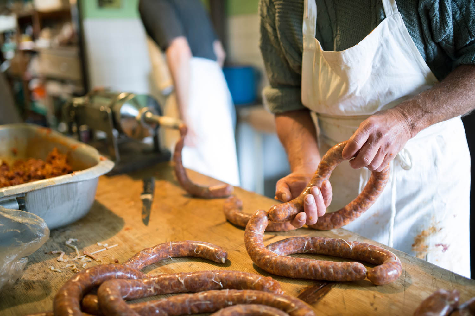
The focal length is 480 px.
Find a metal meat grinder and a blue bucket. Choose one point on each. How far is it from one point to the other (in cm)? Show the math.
Metal meat grinder: at (120, 127), depth ≈ 124.9 cm
Blue bucket: at (241, 83), depth ≈ 230.9 cm
Difference in the image plane ≈ 42.6 cm
Depth difference = 230.9 - 124.9 = 106.0 cm
Distance = √(difference in the image plane² + depth difference²) = √(42.6² + 106.0²) = 114.2 cm
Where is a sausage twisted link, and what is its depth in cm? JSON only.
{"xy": [128, 272], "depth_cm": 79.8}
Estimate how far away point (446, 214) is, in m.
0.965
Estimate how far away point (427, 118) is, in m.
0.862
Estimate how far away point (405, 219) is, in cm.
97.7
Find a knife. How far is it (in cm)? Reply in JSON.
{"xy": [147, 199], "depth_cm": 111.2}
